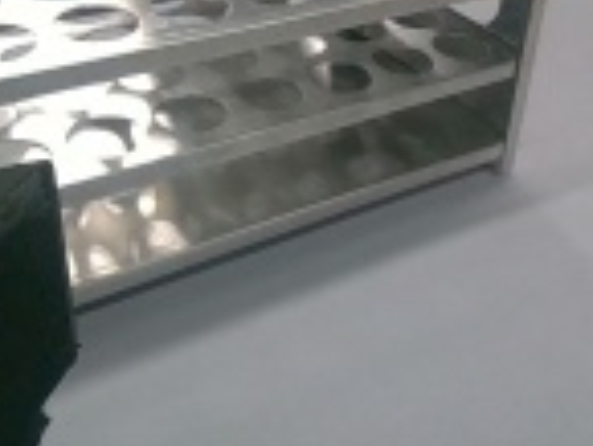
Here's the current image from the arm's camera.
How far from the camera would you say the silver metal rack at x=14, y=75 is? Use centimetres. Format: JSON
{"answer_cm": 19.1}

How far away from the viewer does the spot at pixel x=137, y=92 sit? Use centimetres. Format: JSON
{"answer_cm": 22.8}

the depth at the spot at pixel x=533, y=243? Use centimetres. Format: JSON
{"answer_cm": 26.8}

